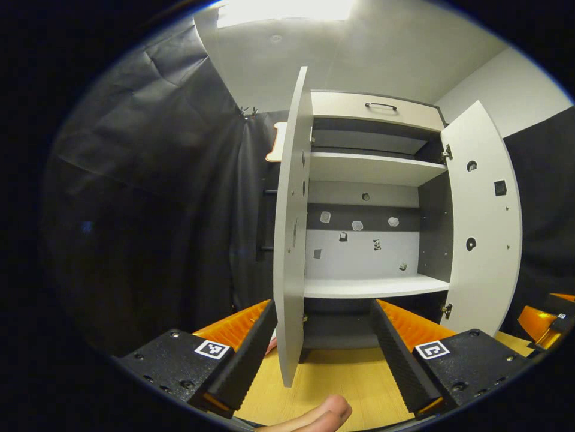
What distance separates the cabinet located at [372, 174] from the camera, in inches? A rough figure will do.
24 in

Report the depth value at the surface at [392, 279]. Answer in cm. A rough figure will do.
59 cm

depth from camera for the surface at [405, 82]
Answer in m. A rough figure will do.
1.27 m

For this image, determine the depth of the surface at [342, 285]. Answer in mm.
555 mm

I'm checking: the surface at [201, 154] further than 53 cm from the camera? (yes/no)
yes

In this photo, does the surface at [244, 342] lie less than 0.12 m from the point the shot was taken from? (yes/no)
yes

